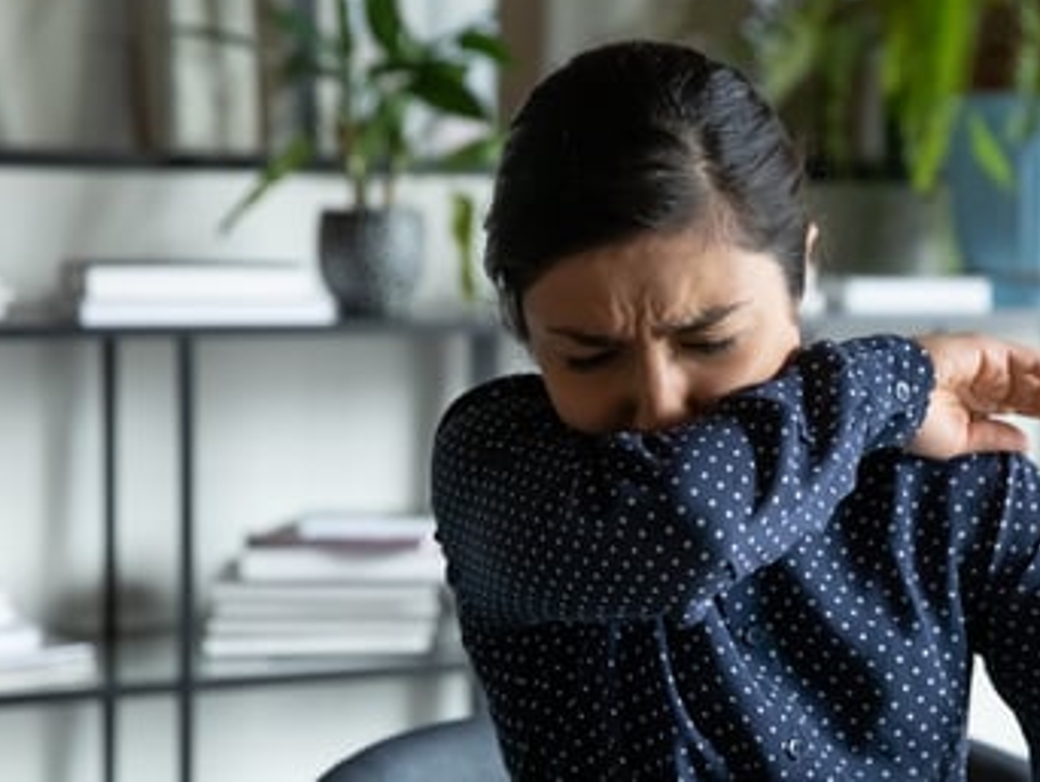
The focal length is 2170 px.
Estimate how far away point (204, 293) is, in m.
2.461
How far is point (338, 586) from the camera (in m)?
2.580
